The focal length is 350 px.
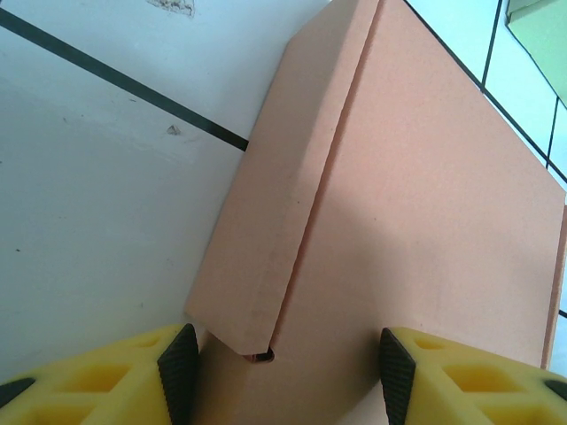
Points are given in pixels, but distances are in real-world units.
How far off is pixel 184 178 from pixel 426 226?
0.07 metres

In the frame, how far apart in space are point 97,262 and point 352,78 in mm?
81

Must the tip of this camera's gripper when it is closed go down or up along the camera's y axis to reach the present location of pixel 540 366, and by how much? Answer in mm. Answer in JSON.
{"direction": "down", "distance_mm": 31}

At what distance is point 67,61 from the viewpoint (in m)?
0.09

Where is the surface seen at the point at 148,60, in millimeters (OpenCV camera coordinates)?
(-38, -44, 99)

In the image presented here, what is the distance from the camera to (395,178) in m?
0.10

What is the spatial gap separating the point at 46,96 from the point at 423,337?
0.11 meters

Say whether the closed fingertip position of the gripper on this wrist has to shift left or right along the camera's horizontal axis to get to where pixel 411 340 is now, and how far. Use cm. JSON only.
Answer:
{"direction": "right", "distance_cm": 2.8}

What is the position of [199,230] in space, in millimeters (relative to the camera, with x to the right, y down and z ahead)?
(-25, 5, 108)

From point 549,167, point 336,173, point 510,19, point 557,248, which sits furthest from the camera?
point 549,167

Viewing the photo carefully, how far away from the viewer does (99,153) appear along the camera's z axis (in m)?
0.09

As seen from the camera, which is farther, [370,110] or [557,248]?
[557,248]

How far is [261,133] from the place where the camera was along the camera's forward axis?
108mm

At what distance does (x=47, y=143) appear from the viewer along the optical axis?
0.09 m

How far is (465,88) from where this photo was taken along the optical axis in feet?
0.37

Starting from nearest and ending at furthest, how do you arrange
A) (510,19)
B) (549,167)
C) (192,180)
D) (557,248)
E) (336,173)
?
(336,173) → (192,180) → (557,248) → (510,19) → (549,167)

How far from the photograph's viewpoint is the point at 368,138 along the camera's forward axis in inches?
3.51

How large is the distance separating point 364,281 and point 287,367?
2.9cm

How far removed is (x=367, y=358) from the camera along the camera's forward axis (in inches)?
3.56

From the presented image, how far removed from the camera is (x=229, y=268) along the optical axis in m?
0.09

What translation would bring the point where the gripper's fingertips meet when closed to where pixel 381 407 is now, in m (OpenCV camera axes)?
(0.026, 0.018, 0.000)

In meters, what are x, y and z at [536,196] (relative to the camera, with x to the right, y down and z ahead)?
(0.105, -0.008, 0.143)

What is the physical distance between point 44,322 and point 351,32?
4.11 inches

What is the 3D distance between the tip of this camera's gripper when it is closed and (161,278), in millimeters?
40

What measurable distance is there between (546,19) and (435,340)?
227mm

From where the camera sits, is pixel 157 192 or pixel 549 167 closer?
pixel 157 192

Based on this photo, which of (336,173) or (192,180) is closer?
(336,173)
